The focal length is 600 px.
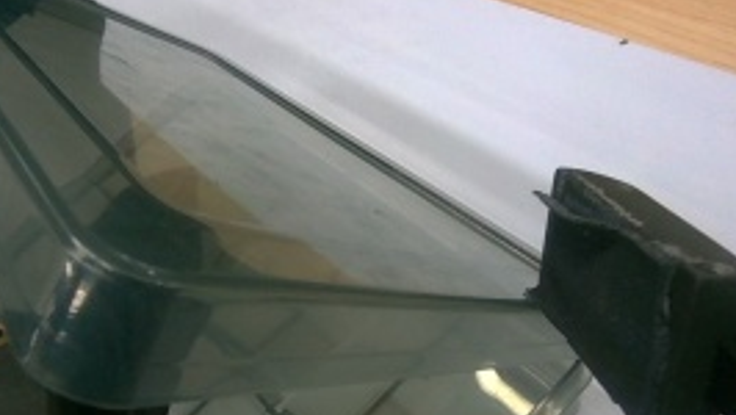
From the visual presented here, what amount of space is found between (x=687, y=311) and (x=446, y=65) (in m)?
0.221

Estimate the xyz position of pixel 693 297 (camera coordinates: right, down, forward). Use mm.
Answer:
(36, 10, 69)

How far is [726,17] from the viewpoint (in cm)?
27.2

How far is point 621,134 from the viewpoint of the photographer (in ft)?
0.743

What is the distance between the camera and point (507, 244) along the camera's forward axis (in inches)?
8.39

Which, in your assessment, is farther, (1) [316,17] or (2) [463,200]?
(1) [316,17]

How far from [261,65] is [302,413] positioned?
0.210 metres

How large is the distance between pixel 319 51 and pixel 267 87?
3.4 cm

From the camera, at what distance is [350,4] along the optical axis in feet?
1.082

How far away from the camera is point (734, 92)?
0.222m

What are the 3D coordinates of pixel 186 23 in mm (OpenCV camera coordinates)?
(-113, -115, 372)

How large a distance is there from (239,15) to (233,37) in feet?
0.065

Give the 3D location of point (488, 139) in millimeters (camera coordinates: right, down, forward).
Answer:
(47, -27, 244)

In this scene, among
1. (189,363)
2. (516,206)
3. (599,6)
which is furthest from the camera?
(599,6)

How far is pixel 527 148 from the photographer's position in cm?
23.6

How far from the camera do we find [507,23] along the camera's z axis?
0.281 metres

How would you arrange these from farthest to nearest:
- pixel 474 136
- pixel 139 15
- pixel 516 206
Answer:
pixel 139 15 > pixel 474 136 > pixel 516 206

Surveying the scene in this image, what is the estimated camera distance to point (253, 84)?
309 millimetres

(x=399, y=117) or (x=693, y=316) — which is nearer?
(x=693, y=316)

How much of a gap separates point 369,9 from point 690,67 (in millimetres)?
157

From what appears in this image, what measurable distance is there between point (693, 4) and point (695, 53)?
0.105ft

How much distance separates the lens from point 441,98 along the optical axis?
266 mm

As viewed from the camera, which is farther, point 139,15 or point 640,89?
point 139,15
